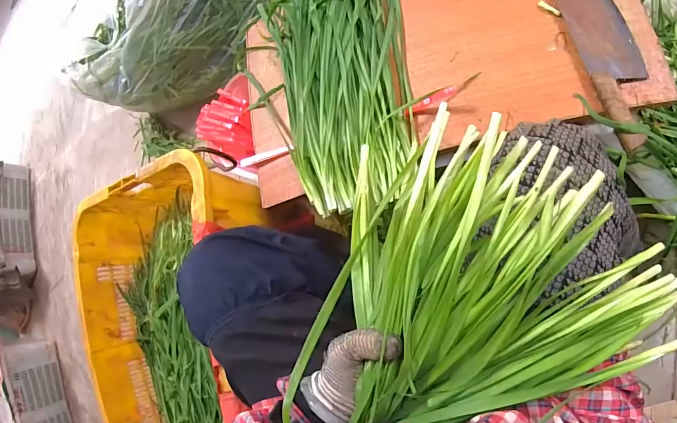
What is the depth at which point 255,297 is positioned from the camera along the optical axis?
0.470 metres

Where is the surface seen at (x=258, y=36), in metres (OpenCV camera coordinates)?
(-0.158, -0.303, 0.670)

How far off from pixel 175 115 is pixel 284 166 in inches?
30.37

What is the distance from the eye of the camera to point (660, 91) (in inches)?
15.52

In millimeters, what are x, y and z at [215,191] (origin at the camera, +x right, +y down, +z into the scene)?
(-212, -39, 678)

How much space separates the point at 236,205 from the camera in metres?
0.724

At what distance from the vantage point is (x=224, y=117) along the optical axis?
87.5cm

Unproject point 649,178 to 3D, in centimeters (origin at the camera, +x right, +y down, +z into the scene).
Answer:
(43.0, -6.4, 45.8)

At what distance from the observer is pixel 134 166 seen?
1.312 m

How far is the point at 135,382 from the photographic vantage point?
873mm

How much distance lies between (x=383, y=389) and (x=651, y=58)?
518mm

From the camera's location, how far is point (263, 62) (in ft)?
2.182

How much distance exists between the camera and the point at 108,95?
95.9 cm

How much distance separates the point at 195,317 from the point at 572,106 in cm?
53.6

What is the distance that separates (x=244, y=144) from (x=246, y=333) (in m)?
0.510

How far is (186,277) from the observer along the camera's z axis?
48.5 cm
